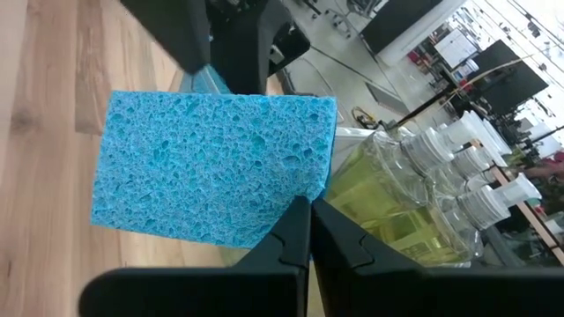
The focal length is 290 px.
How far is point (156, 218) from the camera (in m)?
0.125
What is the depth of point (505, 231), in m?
2.724
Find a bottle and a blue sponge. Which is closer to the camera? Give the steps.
Bottle: pixel (374, 176), depth ~ 26.0 cm
Blue sponge: pixel (210, 159), depth ~ 12.3 cm
Compare the depths: 12.3 < 26.0
Closer to the camera: blue sponge
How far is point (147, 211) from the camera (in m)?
0.127
